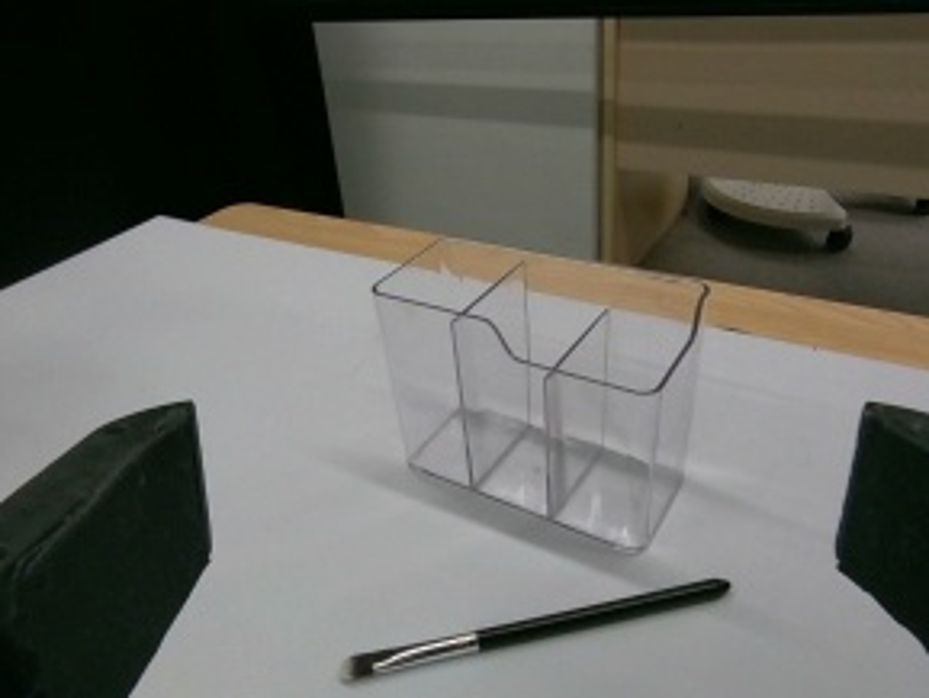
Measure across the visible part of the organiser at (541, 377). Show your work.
Physical span ≈ 11.0 cm
Edge pixels: (508, 500), (551, 259)
Span in the image = sqrt((551 - 508)^2 + (500 - 259)^2) = 245 px
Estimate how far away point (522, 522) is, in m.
0.316
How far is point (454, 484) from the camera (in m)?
0.341
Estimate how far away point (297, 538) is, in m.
0.323
